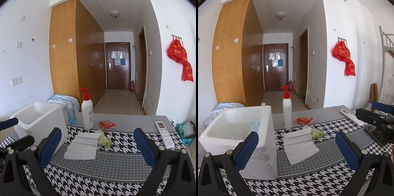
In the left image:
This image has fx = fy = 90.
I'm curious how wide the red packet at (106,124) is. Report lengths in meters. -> 0.071 meters
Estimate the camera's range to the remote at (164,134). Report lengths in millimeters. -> 319 millimeters
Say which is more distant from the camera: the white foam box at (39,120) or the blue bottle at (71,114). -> The blue bottle
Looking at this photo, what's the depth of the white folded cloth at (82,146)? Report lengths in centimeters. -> 33.8 centimeters
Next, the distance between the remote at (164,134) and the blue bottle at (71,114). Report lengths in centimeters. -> 47.6 centimeters
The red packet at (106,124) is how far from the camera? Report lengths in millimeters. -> 434 millimeters
